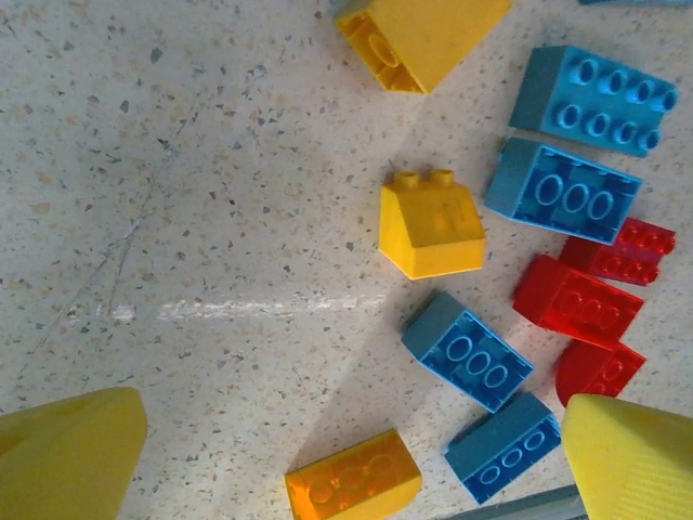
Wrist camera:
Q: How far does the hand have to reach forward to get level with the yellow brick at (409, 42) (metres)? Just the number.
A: 0.071
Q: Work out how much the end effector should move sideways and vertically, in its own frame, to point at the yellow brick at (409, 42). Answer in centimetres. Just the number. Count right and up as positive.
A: [1.6, 7.4]
